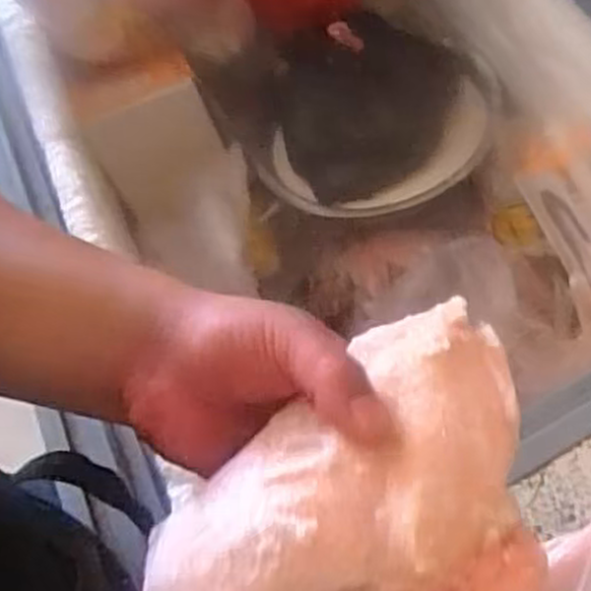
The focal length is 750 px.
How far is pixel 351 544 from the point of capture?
0.28 m

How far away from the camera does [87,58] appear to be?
1.01 m

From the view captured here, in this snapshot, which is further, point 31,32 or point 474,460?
point 31,32

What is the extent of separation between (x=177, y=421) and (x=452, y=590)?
134 mm

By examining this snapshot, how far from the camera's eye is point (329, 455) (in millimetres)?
300

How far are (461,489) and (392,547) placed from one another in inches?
1.32

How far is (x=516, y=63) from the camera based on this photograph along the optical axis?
1.10 meters

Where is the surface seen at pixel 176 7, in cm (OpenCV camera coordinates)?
(-15.1, -37.6, 97.1)

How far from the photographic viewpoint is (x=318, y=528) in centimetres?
28.1

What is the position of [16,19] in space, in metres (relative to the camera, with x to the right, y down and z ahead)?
(-0.328, -0.334, 0.924)

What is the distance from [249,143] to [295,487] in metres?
0.84

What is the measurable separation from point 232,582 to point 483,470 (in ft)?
0.32

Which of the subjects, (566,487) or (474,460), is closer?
(474,460)

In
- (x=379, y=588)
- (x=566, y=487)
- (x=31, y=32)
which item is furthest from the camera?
(x=31, y=32)

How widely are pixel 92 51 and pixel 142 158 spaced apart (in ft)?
0.50

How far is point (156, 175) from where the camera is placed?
104.6 cm

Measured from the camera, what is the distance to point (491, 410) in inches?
12.03

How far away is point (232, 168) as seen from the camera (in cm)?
106.2

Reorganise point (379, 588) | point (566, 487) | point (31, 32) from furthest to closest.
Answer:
point (31, 32) → point (566, 487) → point (379, 588)

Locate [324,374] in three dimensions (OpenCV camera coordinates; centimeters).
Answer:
(1.4, 3.0, 31.0)

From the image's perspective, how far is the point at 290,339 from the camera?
0.32 m

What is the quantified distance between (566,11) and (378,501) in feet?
2.99
